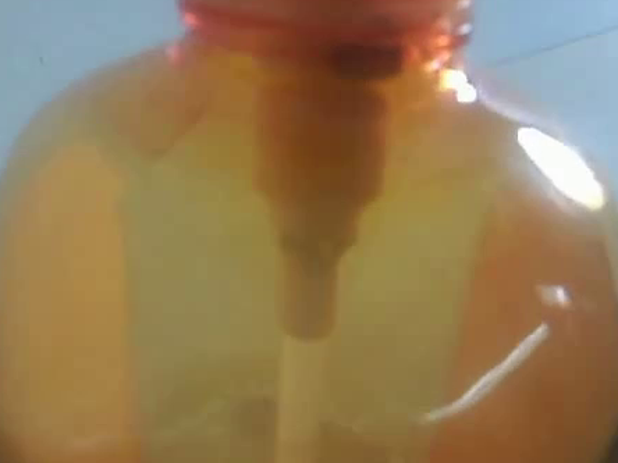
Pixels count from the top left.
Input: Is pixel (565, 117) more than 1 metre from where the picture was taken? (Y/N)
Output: N
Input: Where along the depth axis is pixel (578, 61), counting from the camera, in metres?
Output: Relative to the camera, pixel (578, 61) sits at a depth of 0.760 metres.
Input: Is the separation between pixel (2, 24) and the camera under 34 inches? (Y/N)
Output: Y
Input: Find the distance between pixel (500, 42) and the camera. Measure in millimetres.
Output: From the viewpoint of this photo, pixel (500, 42) is 744 millimetres away.
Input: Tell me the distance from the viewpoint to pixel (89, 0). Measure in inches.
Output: Pixel (89, 0) has a depth from the camera of 16.2 inches.
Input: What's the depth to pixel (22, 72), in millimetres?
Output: In camera coordinates, pixel (22, 72) has a depth of 405 millimetres.
